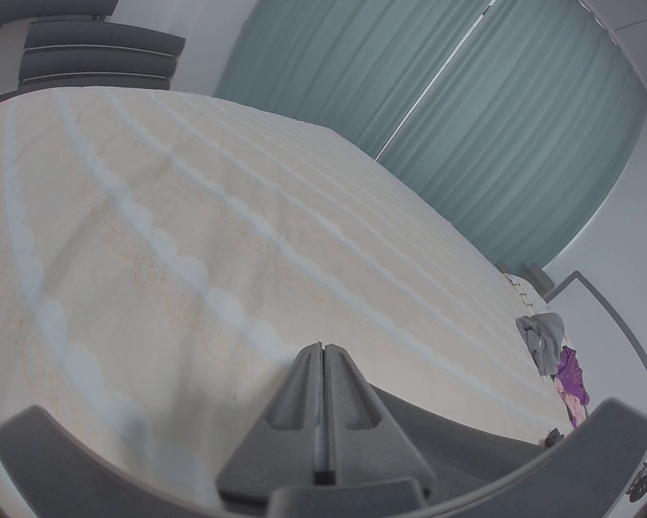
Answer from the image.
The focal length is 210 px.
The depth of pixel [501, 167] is 107.4 cm.
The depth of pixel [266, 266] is 15.3 cm.
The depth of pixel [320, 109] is 133.3 cm.
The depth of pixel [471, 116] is 99.7 cm.
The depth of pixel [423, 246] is 40.9 cm.
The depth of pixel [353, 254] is 23.2 cm.
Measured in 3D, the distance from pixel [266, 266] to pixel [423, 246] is 36.1 cm.
